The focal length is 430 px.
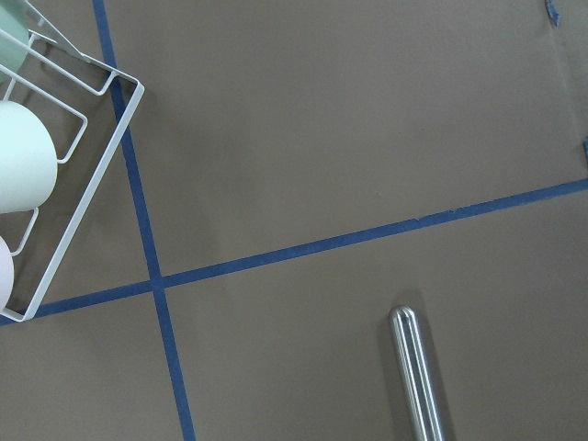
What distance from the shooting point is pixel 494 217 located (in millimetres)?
378

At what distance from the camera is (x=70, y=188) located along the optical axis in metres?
0.37

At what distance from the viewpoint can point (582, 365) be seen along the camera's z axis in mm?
371

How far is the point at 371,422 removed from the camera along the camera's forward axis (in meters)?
0.36

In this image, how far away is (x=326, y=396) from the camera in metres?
0.36

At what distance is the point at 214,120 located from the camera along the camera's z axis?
0.38 metres

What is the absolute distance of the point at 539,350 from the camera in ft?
1.22

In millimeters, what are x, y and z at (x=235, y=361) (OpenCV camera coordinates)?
(-50, 119, 366)

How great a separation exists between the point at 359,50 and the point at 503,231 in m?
0.21

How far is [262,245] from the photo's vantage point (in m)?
0.37

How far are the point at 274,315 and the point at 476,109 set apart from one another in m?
0.26

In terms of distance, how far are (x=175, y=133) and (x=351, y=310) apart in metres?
0.22

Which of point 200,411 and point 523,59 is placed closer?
point 200,411

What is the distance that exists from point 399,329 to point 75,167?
31.1 centimetres

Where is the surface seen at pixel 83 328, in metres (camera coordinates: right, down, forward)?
(-0.181, 0.090, 0.365)

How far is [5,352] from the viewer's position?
0.36 metres

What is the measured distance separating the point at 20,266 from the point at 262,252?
8.20 inches

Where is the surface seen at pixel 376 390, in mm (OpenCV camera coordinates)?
(70, 143, 366)

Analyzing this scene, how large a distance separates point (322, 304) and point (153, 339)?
14.8 centimetres
